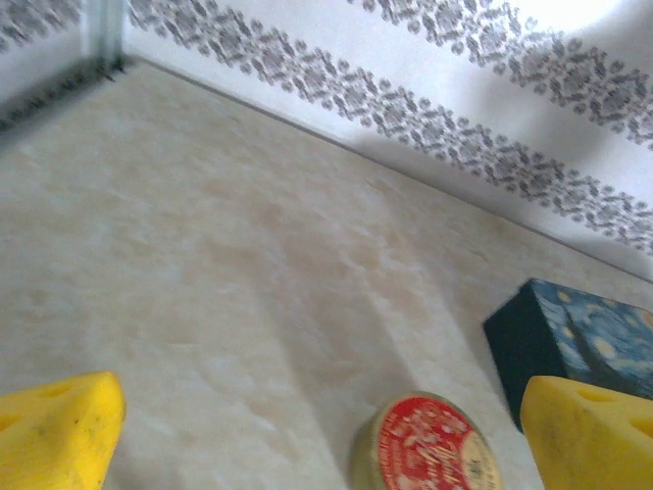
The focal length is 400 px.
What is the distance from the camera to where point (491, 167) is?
1.906ft

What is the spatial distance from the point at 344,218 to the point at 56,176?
0.292 metres

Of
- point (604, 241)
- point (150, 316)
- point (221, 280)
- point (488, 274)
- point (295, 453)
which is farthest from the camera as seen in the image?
point (604, 241)

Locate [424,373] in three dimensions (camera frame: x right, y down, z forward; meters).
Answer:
(0.096, 0.114, 0.365)

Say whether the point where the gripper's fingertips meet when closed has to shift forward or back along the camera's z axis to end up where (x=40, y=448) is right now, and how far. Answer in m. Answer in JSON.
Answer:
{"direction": "back", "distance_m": 0.025}

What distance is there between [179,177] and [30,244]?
0.502ft

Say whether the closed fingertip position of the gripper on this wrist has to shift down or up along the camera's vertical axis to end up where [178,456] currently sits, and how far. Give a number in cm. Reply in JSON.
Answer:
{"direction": "down", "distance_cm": 9.7}

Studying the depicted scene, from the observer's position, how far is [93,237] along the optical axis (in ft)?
1.099

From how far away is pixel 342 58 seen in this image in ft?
1.696

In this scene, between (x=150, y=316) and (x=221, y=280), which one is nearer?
(x=150, y=316)

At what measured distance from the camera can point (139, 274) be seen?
1.074ft

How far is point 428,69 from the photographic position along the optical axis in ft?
1.670

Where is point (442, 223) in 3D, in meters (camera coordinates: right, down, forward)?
(0.166, -0.034, 0.543)

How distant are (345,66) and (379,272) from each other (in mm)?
279

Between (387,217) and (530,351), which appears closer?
(530,351)

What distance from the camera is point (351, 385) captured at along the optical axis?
33.0 centimetres

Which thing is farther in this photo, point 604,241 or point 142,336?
point 604,241

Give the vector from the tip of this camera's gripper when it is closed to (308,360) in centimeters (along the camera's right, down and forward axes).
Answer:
(-1.0, 5.8, 23.6)

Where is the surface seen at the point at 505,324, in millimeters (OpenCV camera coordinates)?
(187, 76, 402)

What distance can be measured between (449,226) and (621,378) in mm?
262

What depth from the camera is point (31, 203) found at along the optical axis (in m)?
0.335

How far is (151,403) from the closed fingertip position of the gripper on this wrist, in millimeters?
217

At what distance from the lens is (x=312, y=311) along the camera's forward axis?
0.366 meters

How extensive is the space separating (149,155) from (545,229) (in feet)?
1.896

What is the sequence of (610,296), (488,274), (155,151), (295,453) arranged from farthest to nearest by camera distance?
(610,296) → (488,274) → (155,151) → (295,453)

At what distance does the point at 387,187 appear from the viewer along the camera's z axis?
55.1cm

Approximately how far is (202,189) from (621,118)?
0.529m
